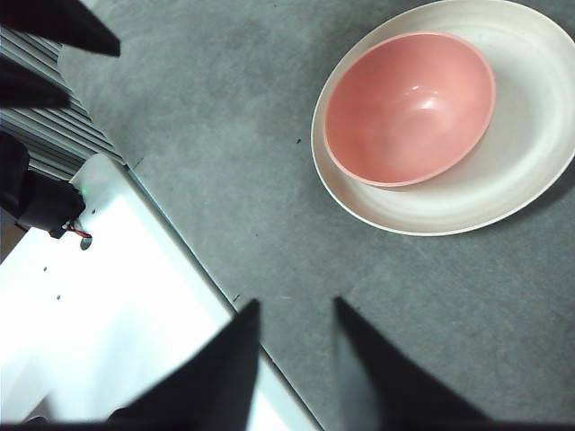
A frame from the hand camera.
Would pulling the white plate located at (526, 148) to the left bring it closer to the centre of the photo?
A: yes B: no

A

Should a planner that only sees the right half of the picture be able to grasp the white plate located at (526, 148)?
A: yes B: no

A

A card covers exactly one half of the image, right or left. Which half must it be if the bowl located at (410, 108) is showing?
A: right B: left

B

